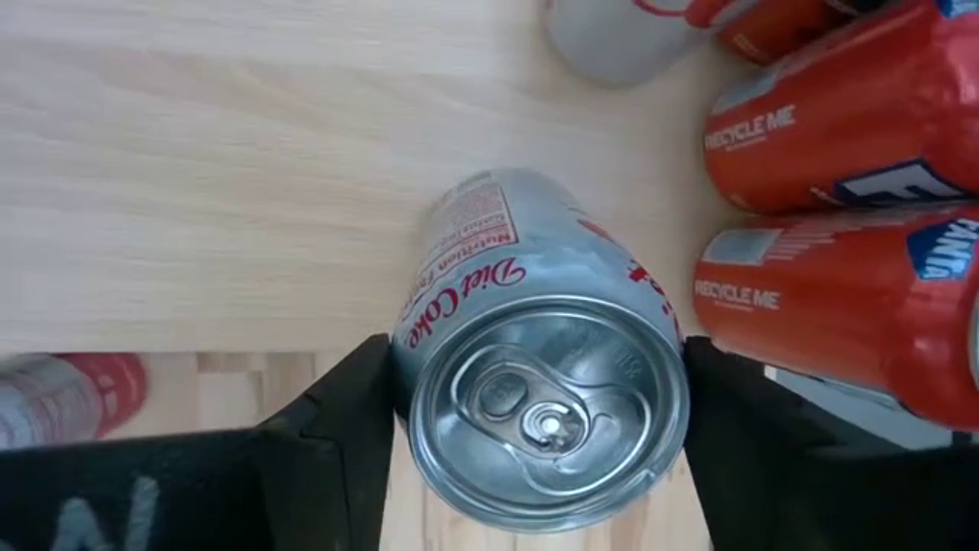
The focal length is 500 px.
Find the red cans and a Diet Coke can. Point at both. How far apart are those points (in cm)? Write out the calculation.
Red cans: at (835, 106), depth ≈ 15.2 cm
Diet Coke can: at (539, 368), depth ≈ 9.0 cm
Difference in the image plane ≈ 12.0 cm
Depth difference = 15.2 − 9.0 = 6.2 cm
Distance = √(difference in the image plane² + depth difference²) = √(12.0² + 6.2²) = 13.5 cm
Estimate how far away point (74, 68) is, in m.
0.186
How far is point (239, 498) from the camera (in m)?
0.041
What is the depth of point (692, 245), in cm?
22.8
